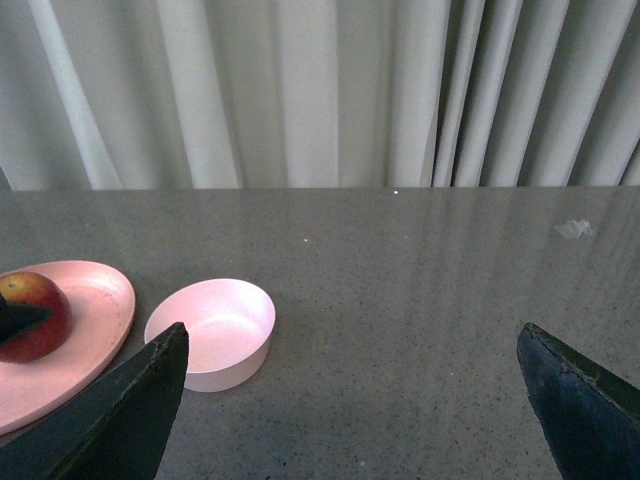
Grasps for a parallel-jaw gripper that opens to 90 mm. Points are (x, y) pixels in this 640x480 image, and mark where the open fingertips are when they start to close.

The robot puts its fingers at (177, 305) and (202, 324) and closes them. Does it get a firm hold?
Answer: Yes

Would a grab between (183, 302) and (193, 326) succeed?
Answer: Yes

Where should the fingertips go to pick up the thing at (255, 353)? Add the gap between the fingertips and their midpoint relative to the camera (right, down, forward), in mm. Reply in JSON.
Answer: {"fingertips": [[249, 330], [284, 321]], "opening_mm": 37, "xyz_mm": [-54, 83, 409]}

